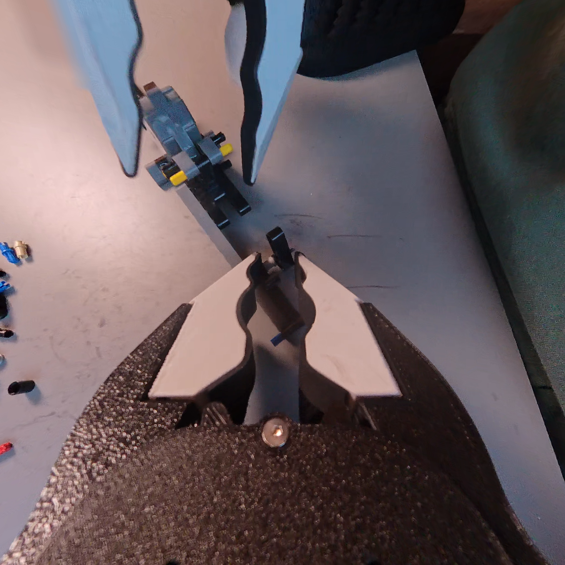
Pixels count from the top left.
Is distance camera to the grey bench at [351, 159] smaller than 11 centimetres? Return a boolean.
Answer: False
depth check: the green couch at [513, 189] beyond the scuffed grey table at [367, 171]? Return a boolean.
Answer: False
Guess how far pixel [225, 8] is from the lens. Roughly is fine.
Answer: It's about 23 centimetres away.
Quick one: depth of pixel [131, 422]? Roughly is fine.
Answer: 6 centimetres, roughly.
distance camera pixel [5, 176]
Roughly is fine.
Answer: It's about 18 centimetres away.
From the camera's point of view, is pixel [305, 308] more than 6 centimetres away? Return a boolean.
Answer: True
